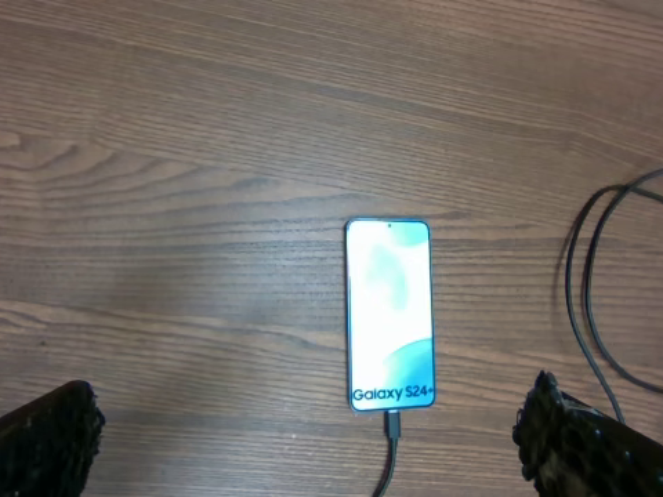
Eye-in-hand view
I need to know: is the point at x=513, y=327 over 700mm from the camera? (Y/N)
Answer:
N
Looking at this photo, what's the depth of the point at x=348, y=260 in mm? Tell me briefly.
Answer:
Relative to the camera, the point at x=348, y=260 sits at a depth of 373mm.
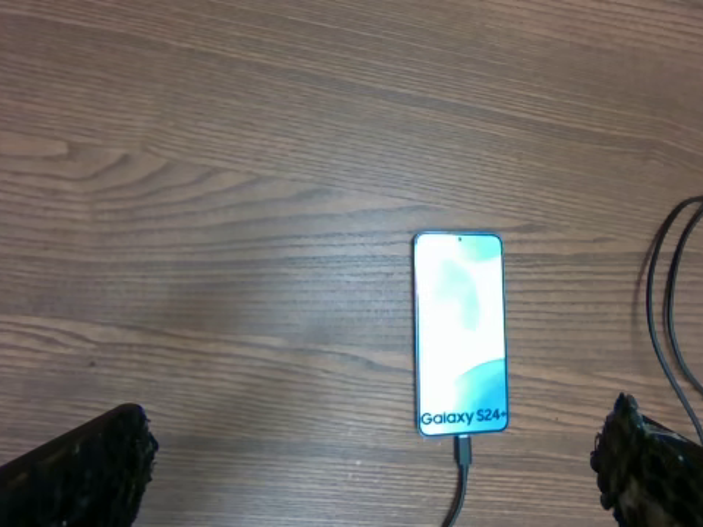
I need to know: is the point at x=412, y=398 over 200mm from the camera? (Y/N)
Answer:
Y
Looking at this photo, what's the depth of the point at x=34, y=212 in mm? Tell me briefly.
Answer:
Relative to the camera, the point at x=34, y=212 sits at a depth of 339mm.
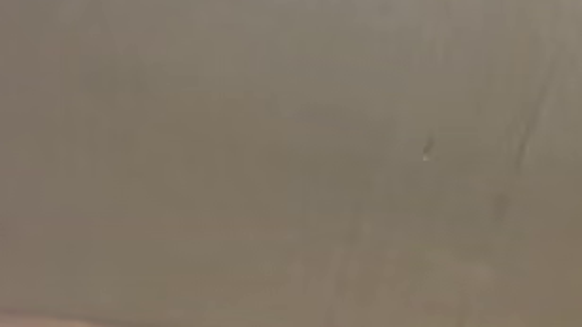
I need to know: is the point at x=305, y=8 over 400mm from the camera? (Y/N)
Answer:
Y
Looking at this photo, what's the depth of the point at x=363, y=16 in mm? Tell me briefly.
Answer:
Relative to the camera, the point at x=363, y=16 sits at a depth of 550mm.
